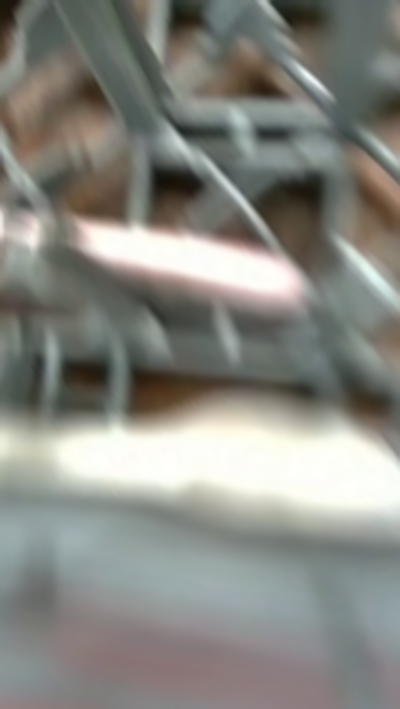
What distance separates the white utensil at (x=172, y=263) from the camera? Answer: about 16.1 centimetres
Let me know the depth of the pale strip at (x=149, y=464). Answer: about 16.0 centimetres
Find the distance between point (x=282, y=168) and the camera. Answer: about 17.5 centimetres
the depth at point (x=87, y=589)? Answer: about 13.0 centimetres
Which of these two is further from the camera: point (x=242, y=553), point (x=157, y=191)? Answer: point (x=157, y=191)
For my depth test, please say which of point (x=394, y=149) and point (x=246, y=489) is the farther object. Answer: point (x=394, y=149)
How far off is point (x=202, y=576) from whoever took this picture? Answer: about 12.7 centimetres
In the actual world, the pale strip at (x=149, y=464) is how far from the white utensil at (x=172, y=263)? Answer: about 4.6 centimetres
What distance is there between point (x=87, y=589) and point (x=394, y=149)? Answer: about 13.5 centimetres
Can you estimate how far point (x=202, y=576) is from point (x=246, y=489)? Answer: about 2.7 centimetres
